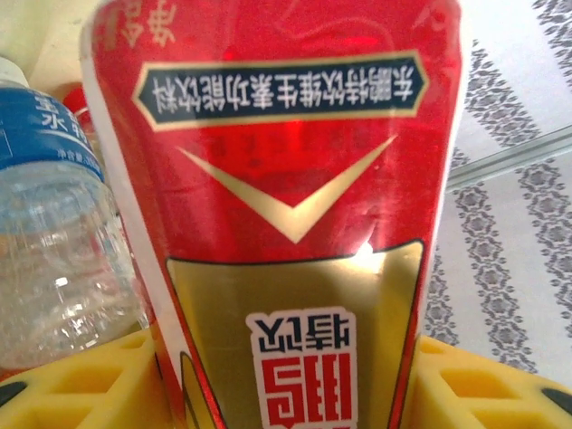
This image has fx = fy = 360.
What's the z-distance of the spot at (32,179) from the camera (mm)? The spot at (32,179) sits about 148 millimetres away.
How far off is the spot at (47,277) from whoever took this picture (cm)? The camera is 14.4 centimetres from the spot at (47,277).
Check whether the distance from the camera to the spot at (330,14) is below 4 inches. Yes
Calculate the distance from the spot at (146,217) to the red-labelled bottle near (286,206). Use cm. roughly 2.3 centimetres
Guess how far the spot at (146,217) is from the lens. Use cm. Roughly 5.7 centimetres.
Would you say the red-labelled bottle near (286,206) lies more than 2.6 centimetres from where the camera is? Yes
